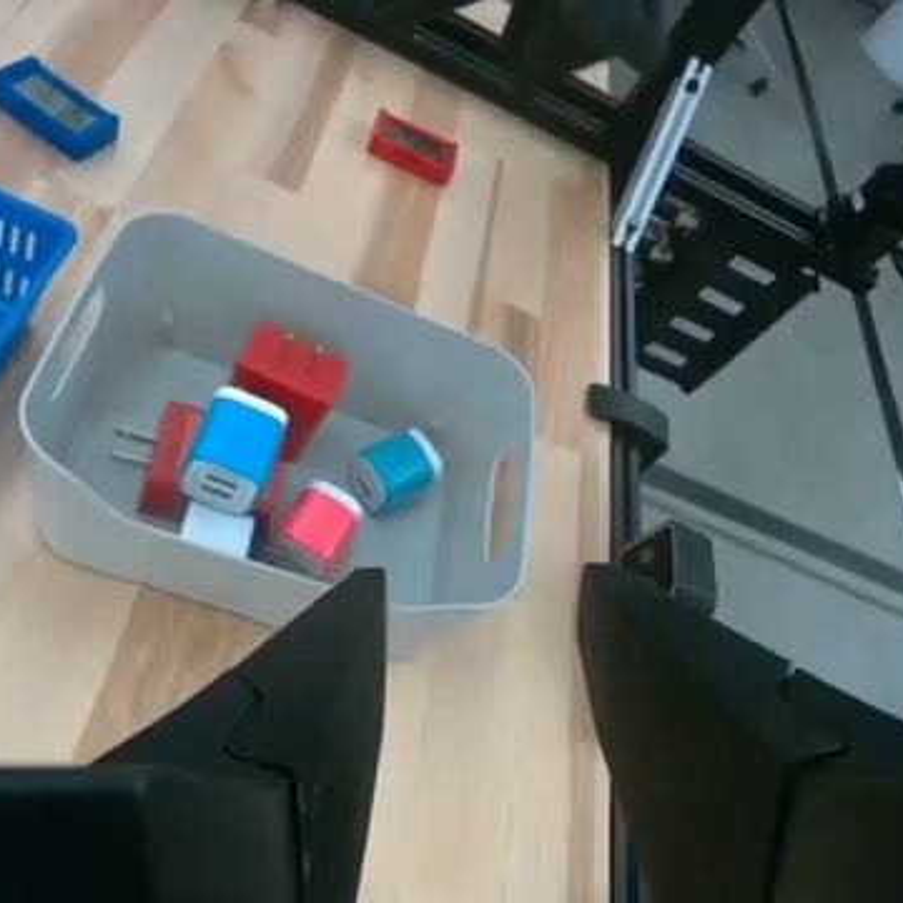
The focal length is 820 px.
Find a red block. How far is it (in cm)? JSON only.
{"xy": [289, 367], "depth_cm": 36.0}
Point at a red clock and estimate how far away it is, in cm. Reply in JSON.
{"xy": [405, 146], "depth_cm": 56.9}
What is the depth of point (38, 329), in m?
0.39
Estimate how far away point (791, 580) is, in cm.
184.9
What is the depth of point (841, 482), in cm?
214.0
